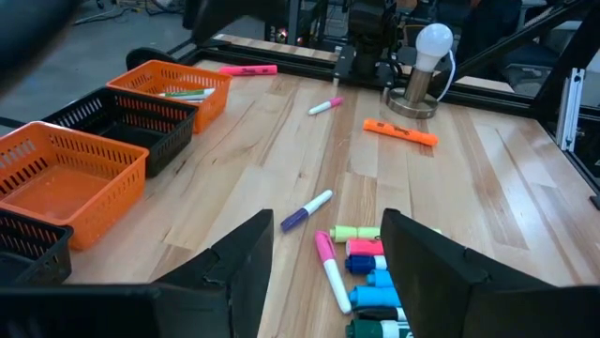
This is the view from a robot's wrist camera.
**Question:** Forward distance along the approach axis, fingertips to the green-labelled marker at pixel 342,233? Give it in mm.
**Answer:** 190

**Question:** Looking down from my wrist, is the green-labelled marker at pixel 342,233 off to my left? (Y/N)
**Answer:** N

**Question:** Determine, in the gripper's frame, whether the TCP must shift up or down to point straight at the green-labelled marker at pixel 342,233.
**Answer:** down

